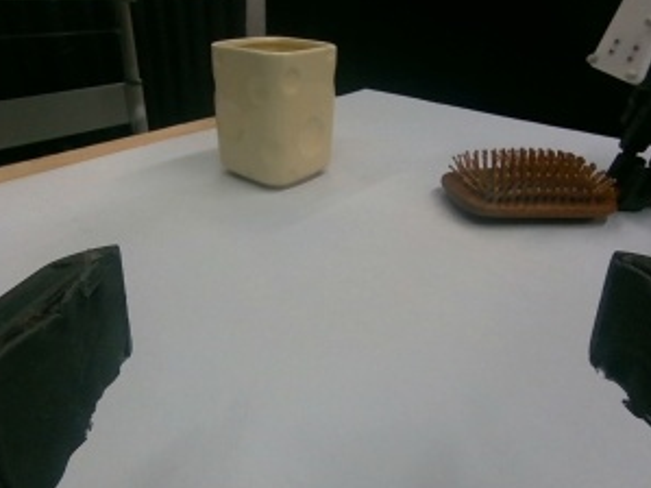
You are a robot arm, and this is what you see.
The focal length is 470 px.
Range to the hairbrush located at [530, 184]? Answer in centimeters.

About 36.6 cm.

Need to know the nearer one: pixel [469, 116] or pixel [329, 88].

Pixel [329, 88].

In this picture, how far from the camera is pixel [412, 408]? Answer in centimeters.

About 20.4 cm.

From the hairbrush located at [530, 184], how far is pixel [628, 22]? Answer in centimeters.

About 13.0 cm.

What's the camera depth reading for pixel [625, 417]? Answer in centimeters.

About 20.6 cm.

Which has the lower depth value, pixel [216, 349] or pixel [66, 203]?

Pixel [216, 349].

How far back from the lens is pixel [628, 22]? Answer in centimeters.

About 34.4 cm.

